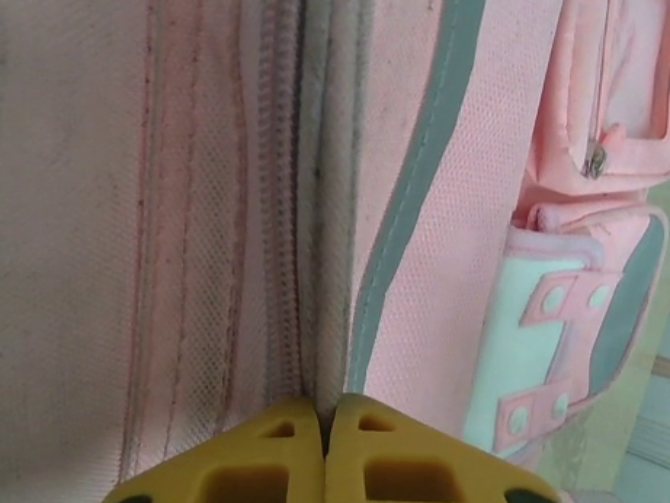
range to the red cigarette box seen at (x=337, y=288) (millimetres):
red cigarette box not visible
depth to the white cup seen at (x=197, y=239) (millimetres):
white cup not visible
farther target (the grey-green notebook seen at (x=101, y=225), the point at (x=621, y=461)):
no grey-green notebook in this image
